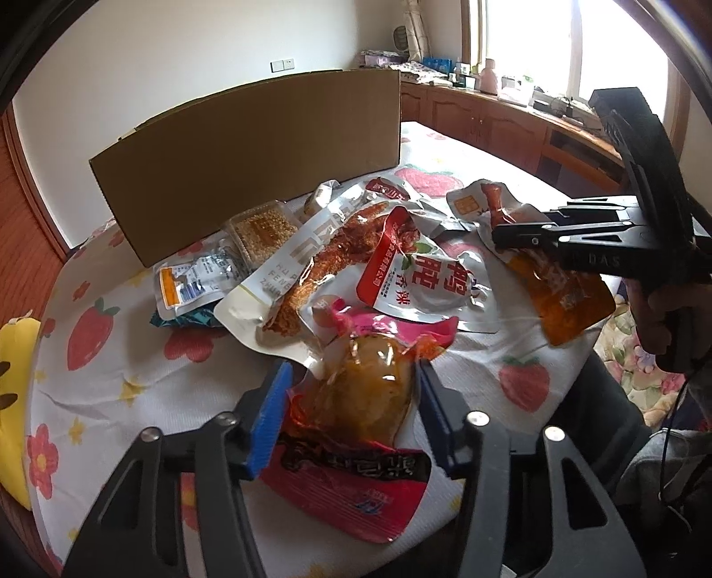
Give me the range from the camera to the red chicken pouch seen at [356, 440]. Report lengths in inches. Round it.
4
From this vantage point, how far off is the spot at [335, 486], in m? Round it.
0.09
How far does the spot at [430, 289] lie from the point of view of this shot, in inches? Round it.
6
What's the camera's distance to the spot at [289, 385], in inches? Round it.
4
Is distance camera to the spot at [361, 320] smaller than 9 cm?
No
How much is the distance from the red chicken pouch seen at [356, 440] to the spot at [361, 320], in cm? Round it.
6
